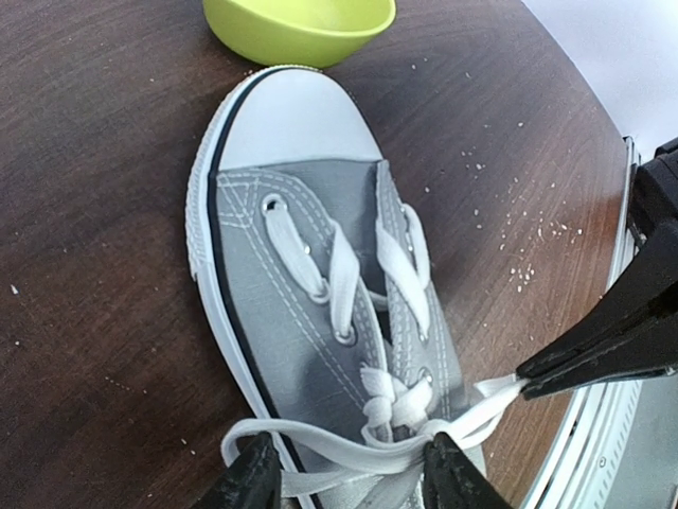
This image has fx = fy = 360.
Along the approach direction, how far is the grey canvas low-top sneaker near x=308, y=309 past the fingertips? Approximately 37 mm.
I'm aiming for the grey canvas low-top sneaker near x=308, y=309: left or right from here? Left.
